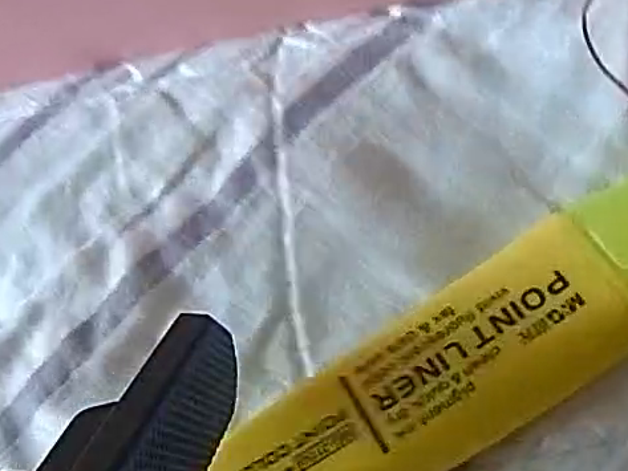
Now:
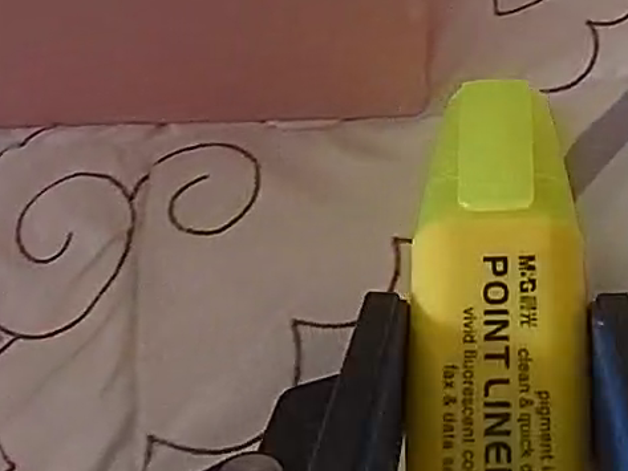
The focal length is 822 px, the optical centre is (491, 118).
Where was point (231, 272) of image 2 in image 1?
out of view
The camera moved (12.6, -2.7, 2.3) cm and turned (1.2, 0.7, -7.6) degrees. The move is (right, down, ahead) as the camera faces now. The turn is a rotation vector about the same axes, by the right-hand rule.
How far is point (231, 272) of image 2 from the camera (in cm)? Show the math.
In image 1: out of view, so can't triangulate
Depth ~ 13.1 cm
